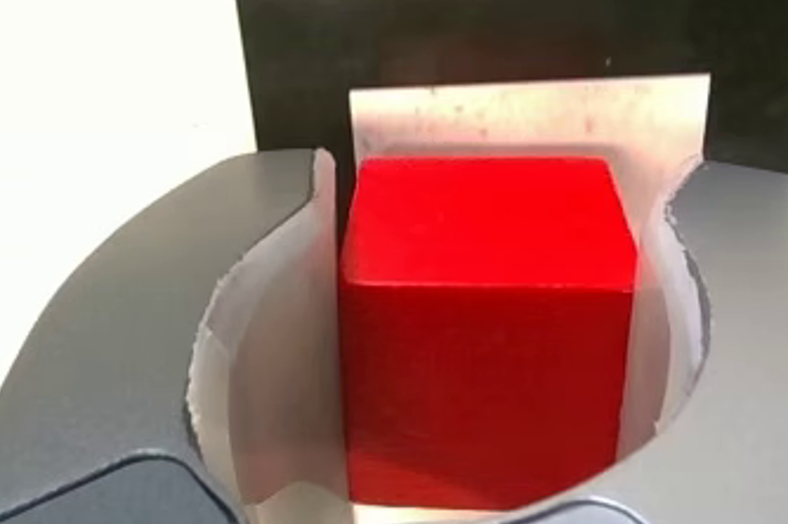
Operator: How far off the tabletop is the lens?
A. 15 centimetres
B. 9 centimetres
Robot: A. 15 centimetres
